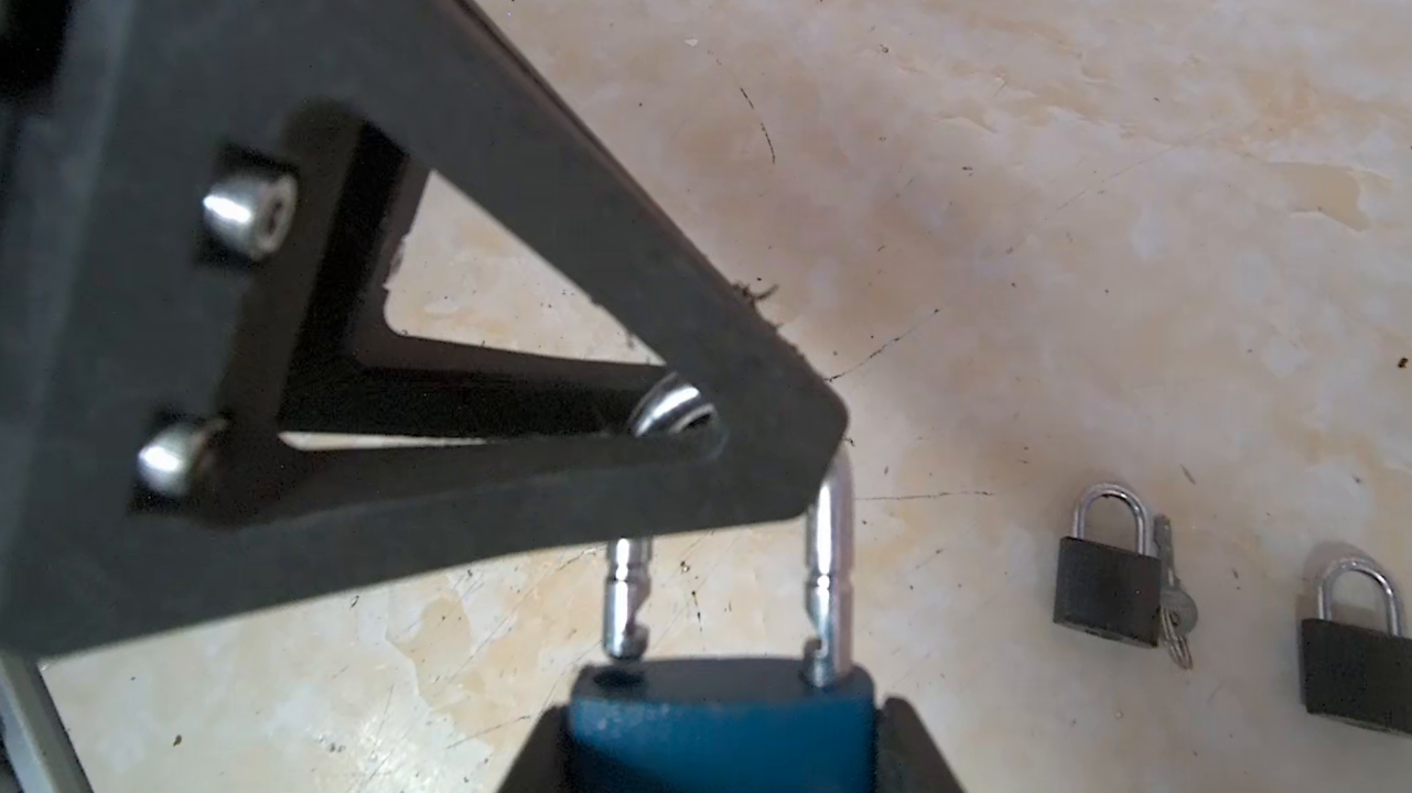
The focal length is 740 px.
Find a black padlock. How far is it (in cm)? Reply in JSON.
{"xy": [1111, 580], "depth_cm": 25.6}
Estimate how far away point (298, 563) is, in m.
0.070
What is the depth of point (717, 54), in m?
0.385
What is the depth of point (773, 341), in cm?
8.2
